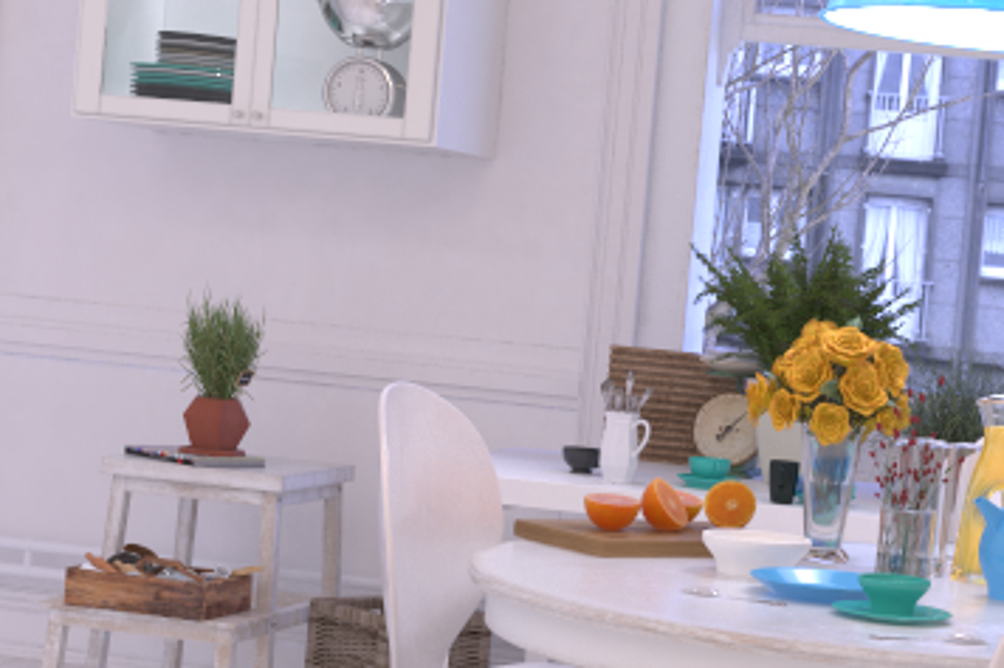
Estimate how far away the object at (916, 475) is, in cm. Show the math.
Opposite edges: (945, 374), (904, 572)
True size ≈ 26.8 cm
Size in the image = √((945 − 904)² + (572 − 374)²) = 202 px
Focal length ≈ 2500 px
Depth = focal length × true size / size in the image = 2500 × 26.8 / 202 = 331.7 cm
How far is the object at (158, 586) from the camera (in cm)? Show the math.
Opposite edges: (65, 571), (252, 594)
True size ≈ 37.9 cm
Size in the image = √((252 − 65)² + (594 − 571)²) = 188 px
Depth = focal length × true size / size in the image = 2500 × 37.9 / 188 = 504.0 cm
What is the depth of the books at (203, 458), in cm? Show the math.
Opposite edges: (125, 449), (264, 462)
True size ≈ 29.4 cm
Size in the image = √((264 − 125)² + (462 − 449)²) = 140 px
Depth = focal length × true size / size in the image = 2500 × 29.4 / 140 = 525.0 cm
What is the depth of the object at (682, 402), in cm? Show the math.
Opposite edges: (606, 373), (750, 373)
True size ≈ 30.1 cm
Size in the image = 750 − 606 = 144 px
Depth = focal length × true size / size in the image = 2500 × 30.1 / 144 = 522.6 cm
